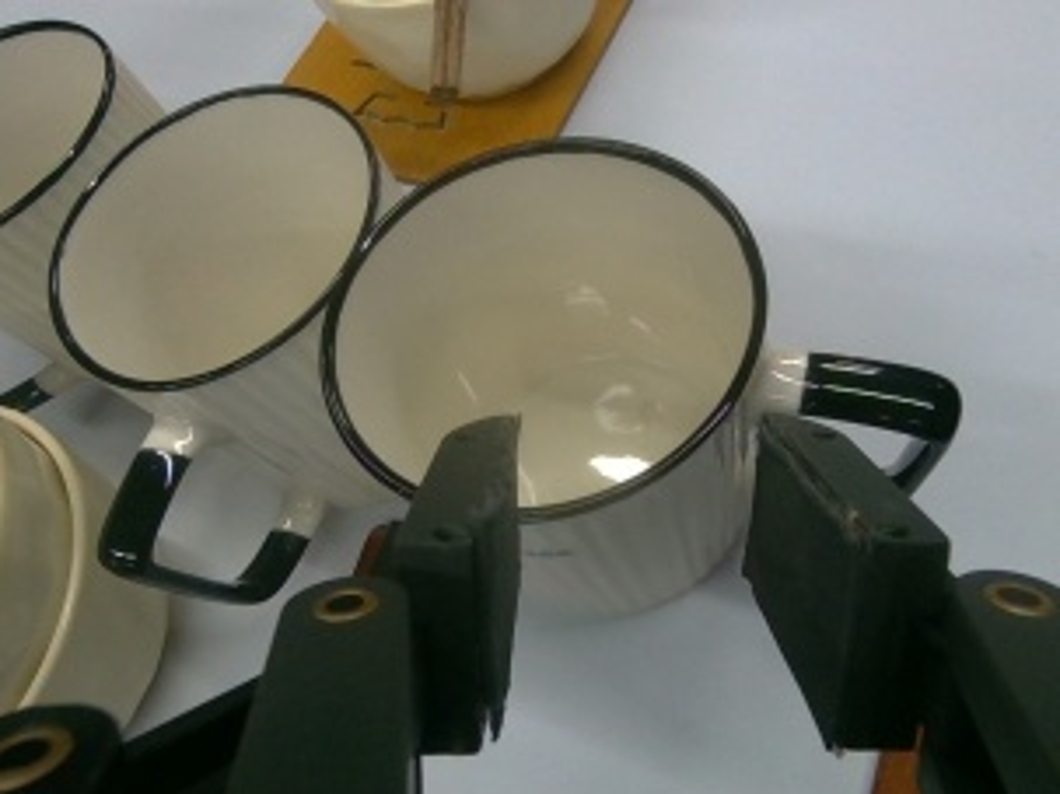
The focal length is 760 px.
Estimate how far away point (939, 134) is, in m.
0.260
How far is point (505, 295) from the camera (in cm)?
20.3
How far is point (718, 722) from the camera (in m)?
0.200
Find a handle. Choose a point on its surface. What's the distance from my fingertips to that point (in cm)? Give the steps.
Where the fingertips would meet: at (629, 479), depth: about 11.2 cm
Handle: at (865, 393), depth: about 14.2 cm
Forward = object depth - fingertip depth = 14.2 - 11.2 = 3.0 cm
Right of the fingertips: about 4.7 cm
Down from the fingertips: about -1.4 cm
Straight-line distance = sqrt(forward^2 + right^2 + down^2) = sqrt(3.0^2 + 4.7^2 + (-1.4)^2) = 5.7 cm
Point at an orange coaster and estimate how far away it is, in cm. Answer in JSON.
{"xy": [428, 134], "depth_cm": 30.7}
